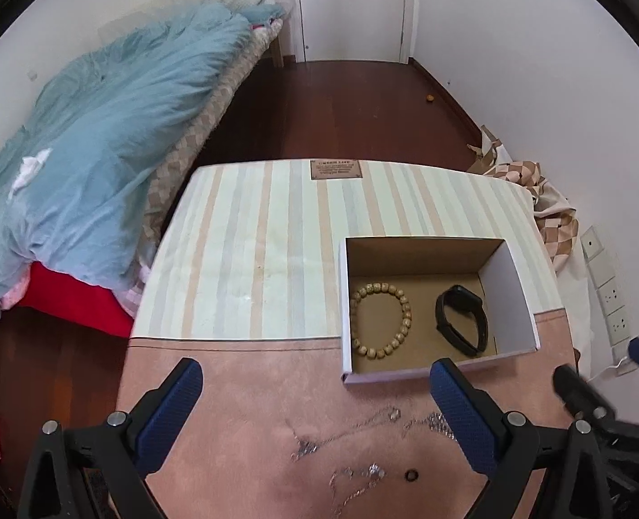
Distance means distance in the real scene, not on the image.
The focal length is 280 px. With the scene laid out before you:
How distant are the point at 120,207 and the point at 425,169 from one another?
45.9cm

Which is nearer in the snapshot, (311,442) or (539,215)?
(311,442)

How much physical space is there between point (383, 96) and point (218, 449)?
1810 mm

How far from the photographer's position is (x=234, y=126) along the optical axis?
1320 mm

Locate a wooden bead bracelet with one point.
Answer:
(383, 320)

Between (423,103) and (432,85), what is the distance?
14.37 inches

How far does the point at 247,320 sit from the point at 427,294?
0.656ft

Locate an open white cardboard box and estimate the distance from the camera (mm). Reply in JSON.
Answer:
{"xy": [520, 289], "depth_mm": 216}

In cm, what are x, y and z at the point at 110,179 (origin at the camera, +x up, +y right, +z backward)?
(11.7, -28.8, -29.2)

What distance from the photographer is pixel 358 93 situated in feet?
4.892

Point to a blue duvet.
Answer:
(87,154)

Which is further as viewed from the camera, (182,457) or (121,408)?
(121,408)

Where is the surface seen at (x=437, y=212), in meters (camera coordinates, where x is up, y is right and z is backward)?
(0.067, 0.163, -0.356)

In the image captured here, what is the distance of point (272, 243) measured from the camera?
33.6 cm

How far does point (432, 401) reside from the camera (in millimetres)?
230

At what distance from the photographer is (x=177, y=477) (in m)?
0.189

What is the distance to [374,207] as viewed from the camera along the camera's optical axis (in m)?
0.362

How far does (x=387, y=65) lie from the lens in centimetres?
183.0

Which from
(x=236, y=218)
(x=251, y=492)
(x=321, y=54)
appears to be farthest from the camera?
(x=321, y=54)

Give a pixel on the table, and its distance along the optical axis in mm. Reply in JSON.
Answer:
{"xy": [259, 253], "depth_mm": 330}

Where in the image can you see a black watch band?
(464,320)

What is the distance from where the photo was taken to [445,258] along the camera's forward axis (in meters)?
0.275
